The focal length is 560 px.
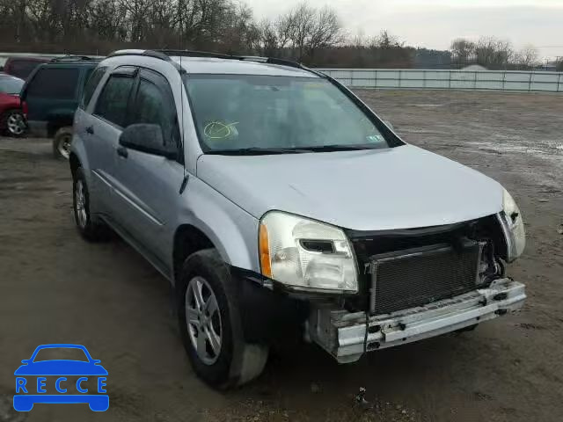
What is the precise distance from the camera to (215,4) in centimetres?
6184

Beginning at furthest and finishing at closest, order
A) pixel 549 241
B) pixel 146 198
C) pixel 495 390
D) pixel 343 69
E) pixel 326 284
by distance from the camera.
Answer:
pixel 343 69, pixel 549 241, pixel 146 198, pixel 495 390, pixel 326 284

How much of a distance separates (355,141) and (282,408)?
1935 millimetres

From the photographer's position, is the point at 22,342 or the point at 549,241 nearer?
the point at 22,342

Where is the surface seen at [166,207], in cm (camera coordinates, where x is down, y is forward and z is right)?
(-2, 353, -72)

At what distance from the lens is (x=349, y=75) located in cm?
4262

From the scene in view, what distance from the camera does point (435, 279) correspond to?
9.62ft

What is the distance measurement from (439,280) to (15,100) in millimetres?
12276

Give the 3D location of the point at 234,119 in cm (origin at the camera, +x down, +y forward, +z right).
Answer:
(-61, 374, -31)

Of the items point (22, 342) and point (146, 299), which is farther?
point (146, 299)

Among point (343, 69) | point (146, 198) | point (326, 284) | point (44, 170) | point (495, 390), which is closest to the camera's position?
point (326, 284)

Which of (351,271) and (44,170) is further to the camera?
(44,170)

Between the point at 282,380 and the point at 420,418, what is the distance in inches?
31.2

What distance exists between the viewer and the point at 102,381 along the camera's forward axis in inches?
127

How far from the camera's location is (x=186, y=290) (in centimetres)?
326

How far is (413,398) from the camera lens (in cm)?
311

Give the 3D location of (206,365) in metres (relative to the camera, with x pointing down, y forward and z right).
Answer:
(0.86, 3.13, -0.42)

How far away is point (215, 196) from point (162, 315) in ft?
4.52

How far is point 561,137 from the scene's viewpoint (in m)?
15.9

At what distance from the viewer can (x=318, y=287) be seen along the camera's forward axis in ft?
8.62

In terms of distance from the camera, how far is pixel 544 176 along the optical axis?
977cm

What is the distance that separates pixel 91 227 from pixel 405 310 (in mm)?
3629

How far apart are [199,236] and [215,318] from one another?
495mm
